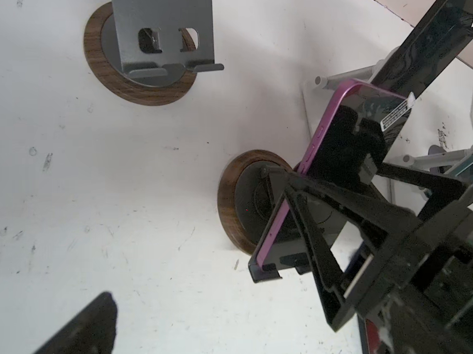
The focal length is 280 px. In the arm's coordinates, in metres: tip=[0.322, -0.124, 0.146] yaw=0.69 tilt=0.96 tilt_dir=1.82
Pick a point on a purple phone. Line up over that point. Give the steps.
Purple phone: pixel (374, 102)
Going straight down, the gripper lands at: (152, 280)
Offset right in the image ≈ 0.088 m
Offset up in the image ≈ 0.096 m
Image right, in the arm's axes = (cos(yaw), sin(yaw)) = (cos(0.69), sin(0.69)) = (0.771, 0.637)
Image up, in the arm's axes = (-sin(yaw), cos(yaw)) = (-0.637, 0.771)
Move = offset right × image right + offset up × image up = 0.088 × (0.771, 0.637) + 0.096 × (-0.637, 0.771) = (0.007, 0.130) m
Target = tip + move = (0.322, -0.124) + (0.007, 0.130) = (0.329, 0.006) m
Distance to move = √(0.007² + 0.130²) = 0.130 m
Lined up before moving (within 0.02 m)? 0.130 ≥ 0.02, so no
